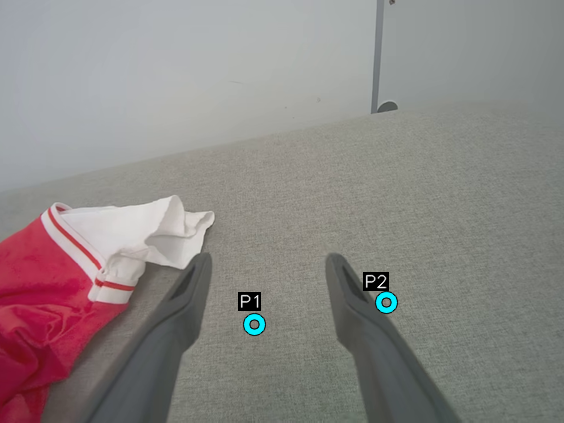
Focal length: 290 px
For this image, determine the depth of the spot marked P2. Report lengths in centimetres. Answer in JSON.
{"result_cm": 19.7}
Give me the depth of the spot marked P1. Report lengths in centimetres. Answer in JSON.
{"result_cm": 19.7}
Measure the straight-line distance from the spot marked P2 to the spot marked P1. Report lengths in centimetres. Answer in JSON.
{"result_cm": 8.9}
